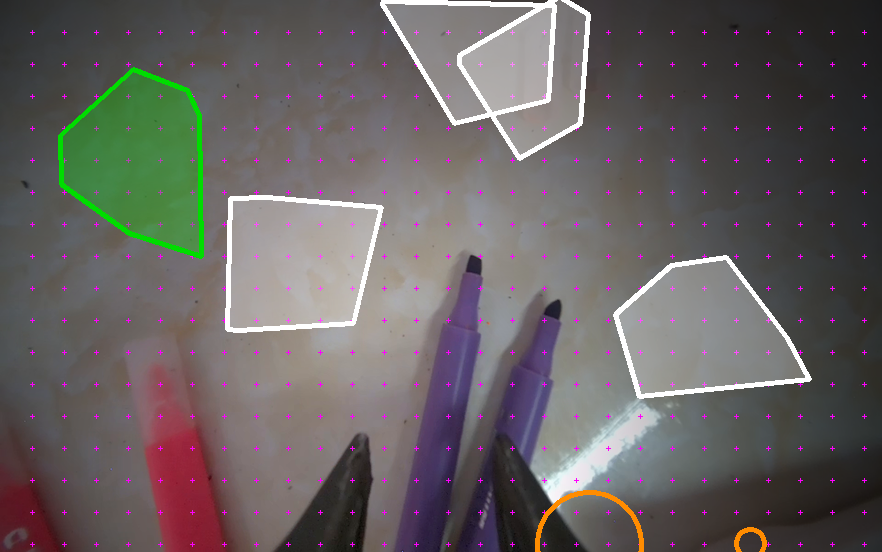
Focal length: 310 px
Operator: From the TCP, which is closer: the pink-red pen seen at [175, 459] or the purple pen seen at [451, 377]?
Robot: The purple pen.
